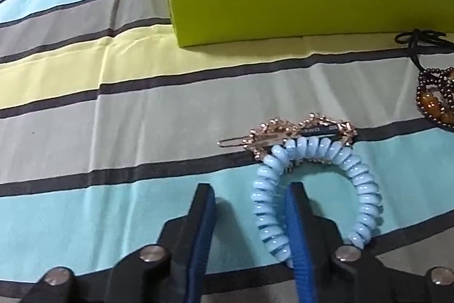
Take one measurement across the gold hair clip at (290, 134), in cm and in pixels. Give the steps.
Physical size ≈ 6.1 cm
Opposite edges: (221, 147), (352, 124)
Apparent size = sqrt((352 - 221)^2 + (147 - 124)^2) = 133 px
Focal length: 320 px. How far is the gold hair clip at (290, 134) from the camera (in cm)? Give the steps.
Distance from the camera = focal length * physical size / apparent size = 320 * 6.1 / 133 = 14.7 cm
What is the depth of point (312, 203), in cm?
12.5
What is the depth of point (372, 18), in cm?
17.5
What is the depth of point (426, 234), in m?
0.113
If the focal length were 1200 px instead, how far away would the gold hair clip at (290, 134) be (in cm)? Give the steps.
Distance from the camera = focal length * physical size / apparent size = 1200 * 6.1 / 133 = 55.0 cm
